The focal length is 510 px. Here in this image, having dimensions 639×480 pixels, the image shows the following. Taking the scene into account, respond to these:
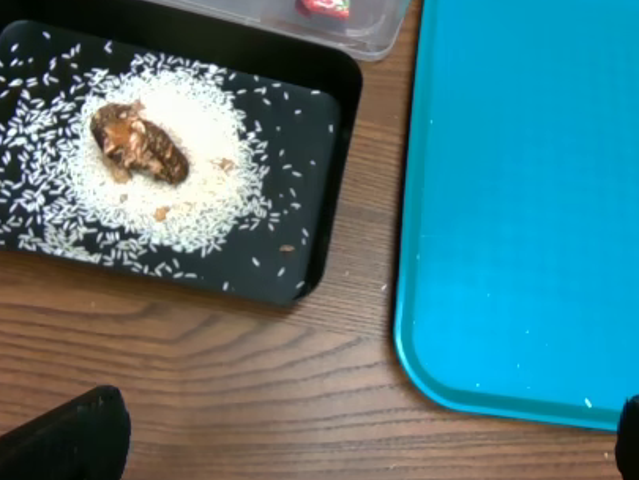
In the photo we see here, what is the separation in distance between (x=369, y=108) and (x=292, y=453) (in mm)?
250

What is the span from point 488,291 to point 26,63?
0.359 m

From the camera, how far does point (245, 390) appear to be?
319 millimetres

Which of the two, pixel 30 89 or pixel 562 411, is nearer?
pixel 562 411

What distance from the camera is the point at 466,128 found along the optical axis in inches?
15.45

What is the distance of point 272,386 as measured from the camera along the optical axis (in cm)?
32.1

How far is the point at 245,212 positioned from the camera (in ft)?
1.158

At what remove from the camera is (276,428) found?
1.027 ft

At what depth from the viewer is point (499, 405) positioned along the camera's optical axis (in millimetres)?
316

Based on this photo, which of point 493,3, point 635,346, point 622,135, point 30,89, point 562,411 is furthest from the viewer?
point 493,3

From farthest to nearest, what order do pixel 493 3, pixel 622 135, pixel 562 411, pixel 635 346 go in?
pixel 493 3
pixel 622 135
pixel 635 346
pixel 562 411

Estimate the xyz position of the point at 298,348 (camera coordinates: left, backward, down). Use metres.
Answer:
(0.012, -0.330, 0.068)

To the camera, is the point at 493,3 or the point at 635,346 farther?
the point at 493,3

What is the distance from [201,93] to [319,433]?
0.812 ft

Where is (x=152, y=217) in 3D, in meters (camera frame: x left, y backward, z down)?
(0.107, -0.347, -0.015)

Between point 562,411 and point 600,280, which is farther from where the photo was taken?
point 600,280

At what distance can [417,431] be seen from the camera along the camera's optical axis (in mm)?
318

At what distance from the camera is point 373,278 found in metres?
0.348

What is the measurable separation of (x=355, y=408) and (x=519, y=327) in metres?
0.126

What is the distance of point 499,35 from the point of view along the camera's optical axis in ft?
1.397

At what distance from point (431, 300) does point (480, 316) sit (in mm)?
36

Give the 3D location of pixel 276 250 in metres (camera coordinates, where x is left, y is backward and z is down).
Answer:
(0.027, -0.347, 0.007)

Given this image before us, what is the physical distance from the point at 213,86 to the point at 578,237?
294 mm
